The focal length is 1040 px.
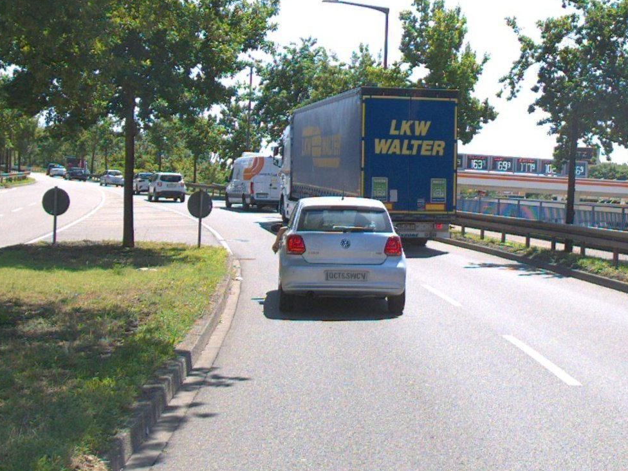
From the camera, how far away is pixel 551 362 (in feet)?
31.8

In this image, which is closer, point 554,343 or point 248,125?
point 554,343

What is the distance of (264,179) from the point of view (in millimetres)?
50894

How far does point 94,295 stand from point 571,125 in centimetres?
1295

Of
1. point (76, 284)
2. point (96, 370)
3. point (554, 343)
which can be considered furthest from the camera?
point (76, 284)

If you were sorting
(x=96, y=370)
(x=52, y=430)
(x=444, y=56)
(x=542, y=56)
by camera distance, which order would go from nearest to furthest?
(x=52, y=430) → (x=96, y=370) → (x=542, y=56) → (x=444, y=56)

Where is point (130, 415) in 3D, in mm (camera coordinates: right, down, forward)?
(-1132, 1063, 6590)

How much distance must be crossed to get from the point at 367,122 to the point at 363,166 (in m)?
1.05

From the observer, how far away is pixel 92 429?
5.97m

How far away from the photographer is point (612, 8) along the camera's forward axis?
943 inches

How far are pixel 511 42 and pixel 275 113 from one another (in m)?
36.7

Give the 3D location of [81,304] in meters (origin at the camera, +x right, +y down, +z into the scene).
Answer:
(-2.78, 0.79, 12.75)

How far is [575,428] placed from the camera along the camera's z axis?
680 cm

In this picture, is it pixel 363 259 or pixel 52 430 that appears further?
pixel 363 259

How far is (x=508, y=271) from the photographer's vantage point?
67.4ft

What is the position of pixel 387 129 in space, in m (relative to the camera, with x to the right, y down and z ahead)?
(1.84, -2.54, 26.09)

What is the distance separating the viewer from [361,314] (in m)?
13.3

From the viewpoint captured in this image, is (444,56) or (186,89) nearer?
(186,89)

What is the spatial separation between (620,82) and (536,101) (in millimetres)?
1949

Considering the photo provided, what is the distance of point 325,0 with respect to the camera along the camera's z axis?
42.2 metres

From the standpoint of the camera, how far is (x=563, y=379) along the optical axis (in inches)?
345

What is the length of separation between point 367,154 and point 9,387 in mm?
19075

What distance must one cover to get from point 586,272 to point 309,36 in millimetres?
42982
